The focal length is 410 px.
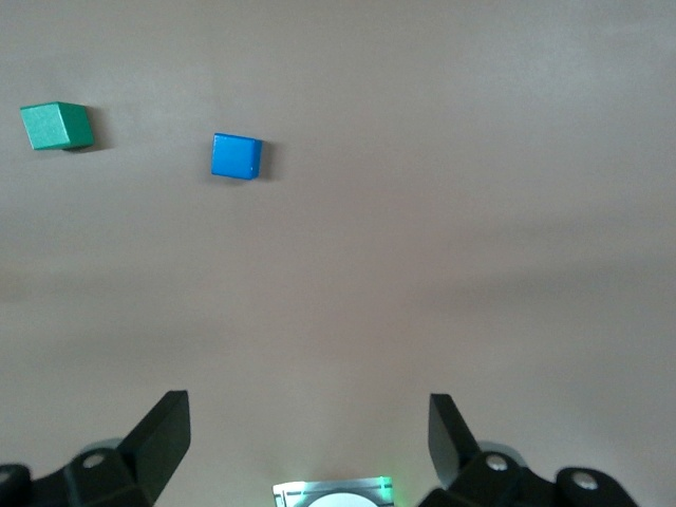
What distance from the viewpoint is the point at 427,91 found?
20.11 inches

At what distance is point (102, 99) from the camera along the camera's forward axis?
1.705ft

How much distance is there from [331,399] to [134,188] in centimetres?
41.5

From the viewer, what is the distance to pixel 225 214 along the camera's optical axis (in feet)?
1.822

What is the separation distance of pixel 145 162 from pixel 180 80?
0.115 m

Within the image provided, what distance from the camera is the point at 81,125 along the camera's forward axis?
0.511m

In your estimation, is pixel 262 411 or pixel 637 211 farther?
pixel 262 411

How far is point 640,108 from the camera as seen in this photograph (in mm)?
511

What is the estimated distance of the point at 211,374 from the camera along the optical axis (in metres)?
0.618

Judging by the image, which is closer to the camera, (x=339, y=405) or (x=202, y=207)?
(x=202, y=207)

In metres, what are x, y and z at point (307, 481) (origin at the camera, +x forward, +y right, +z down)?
(0.666, -0.054, 0.371)

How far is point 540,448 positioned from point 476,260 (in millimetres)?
335

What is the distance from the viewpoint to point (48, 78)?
51.4 cm

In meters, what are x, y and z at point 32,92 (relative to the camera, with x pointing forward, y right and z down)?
(0.519, -0.395, -0.209)

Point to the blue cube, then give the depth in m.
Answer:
(237, 156), 0.491 m

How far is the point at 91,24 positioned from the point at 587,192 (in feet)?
2.189

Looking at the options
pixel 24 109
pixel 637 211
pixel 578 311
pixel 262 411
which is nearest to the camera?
pixel 24 109

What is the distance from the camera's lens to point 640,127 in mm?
517
